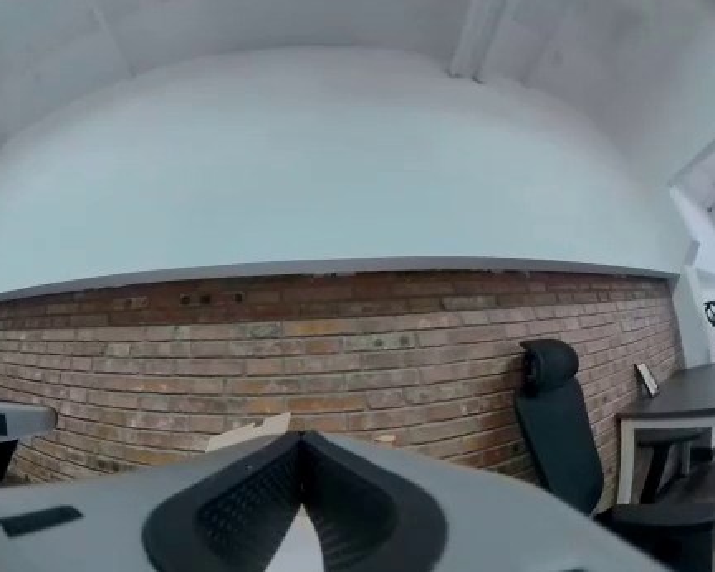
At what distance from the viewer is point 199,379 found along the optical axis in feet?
2.040

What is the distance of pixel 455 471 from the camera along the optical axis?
70 mm

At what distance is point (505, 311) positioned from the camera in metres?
0.908

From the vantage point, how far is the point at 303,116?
0.963 meters

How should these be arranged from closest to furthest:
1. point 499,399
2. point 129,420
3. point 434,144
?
point 129,420, point 499,399, point 434,144

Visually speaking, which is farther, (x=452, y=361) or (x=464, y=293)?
(x=464, y=293)

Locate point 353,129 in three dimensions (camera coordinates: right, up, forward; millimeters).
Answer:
(4, 645, 964)

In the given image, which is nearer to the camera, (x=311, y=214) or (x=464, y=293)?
(x=311, y=214)

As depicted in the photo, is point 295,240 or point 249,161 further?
point 249,161

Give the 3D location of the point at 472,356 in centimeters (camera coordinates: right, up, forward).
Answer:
(39.4, -22.8, 81.4)

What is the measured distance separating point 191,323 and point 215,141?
0.740 metres

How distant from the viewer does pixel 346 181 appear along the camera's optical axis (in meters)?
0.836

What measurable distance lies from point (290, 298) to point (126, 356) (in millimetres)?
612

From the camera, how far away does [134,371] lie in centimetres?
57.8

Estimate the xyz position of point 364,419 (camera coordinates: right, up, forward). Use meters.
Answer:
(0.033, -0.386, 0.675)

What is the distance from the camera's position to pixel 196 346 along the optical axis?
659 millimetres

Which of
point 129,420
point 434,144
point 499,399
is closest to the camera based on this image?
point 129,420

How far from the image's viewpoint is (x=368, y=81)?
3.831ft

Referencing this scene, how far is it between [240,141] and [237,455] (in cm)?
109.3

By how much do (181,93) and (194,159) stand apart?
680 millimetres

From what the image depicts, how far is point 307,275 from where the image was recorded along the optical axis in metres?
0.822

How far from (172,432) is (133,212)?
781mm

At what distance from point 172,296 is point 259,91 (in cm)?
107.3
